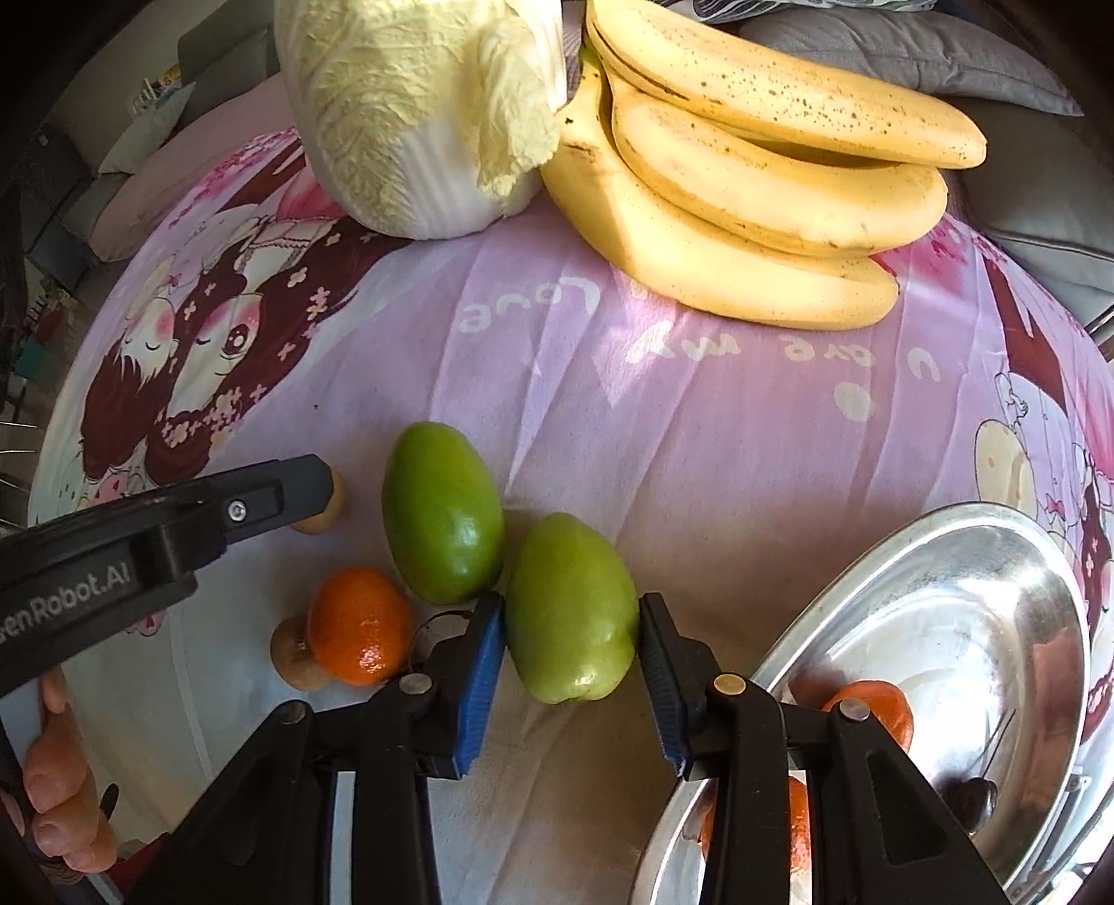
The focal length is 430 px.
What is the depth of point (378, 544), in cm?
13.8
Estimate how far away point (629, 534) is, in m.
0.133
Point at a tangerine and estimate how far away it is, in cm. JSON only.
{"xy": [361, 624], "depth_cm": 10.8}
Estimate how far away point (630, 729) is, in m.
0.117
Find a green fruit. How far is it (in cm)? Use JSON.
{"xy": [443, 510], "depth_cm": 11.4}
